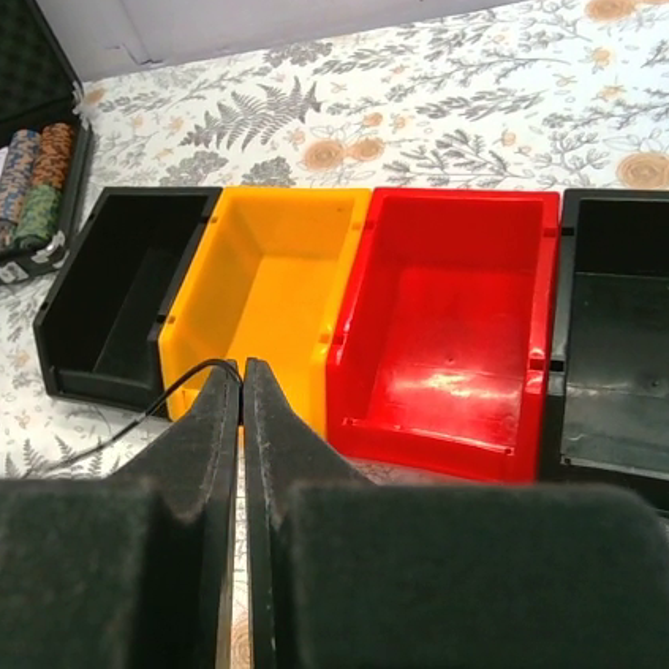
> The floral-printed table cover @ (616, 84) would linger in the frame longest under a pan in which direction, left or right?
right
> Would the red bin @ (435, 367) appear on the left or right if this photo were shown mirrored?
left
